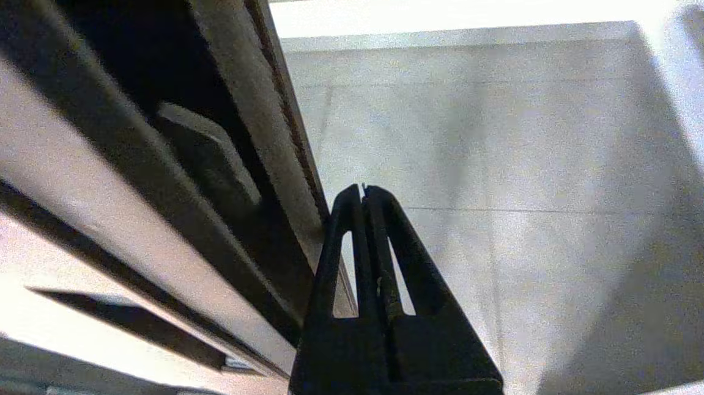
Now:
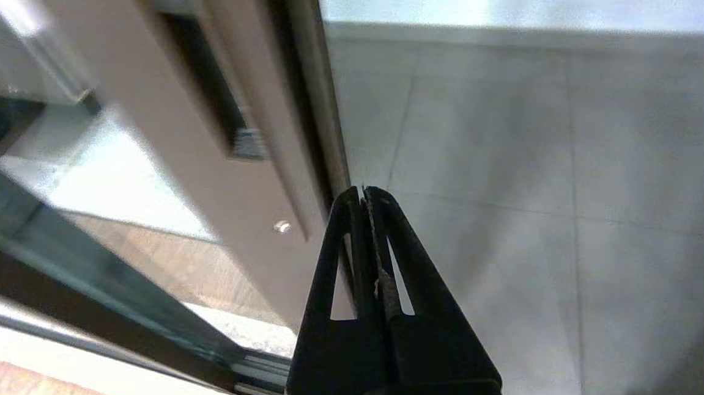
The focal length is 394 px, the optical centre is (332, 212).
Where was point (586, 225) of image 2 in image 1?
[498, 216]
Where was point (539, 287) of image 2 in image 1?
[458, 282]
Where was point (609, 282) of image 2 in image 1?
[522, 269]
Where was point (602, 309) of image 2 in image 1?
[518, 295]
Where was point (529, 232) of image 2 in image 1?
[446, 229]
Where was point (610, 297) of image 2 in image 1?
[523, 283]
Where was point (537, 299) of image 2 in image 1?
[457, 294]
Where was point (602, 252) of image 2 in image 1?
[514, 240]
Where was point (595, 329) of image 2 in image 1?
[512, 316]
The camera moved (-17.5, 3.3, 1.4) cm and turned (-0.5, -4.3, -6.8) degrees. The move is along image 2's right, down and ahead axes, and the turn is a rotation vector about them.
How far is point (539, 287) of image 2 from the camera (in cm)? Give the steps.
Match in image 1: (458, 282)
Lens distortion: small
With the camera's turn undone = (458, 282) rotated by (0.5, 4.3, 6.8) degrees = (482, 297)
Parallax in x = 482 - 539 = -57 px
Pixels from centre = 482 - 332 = 150 px
Depth = (focal length * move right - pixels from centre * move ahead) / parallax = (394 * (-17.5) - 150 * 1.4) / (-57) = (-6895 - 210) / (-57) = -7105 / (-57) = 124.6 cm
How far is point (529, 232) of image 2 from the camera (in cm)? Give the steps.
Match in image 1: (446, 229)
Lens distortion: small
With the camera's turn undone = (446, 229) rotated by (0.5, 4.3, 6.8) degrees = (476, 241)
Parallax in x = 476 - 529 = -53 px
Pixels from centre = 476 - 332 = 144 px
Depth = (focal length * move right - pixels from centre * move ahead) / parallax = (394 * (-17.5) - 144 * 1.4) / (-53) = (-6895 - 201.6) / (-53) = -7096.6 / (-53) = 133.9 cm
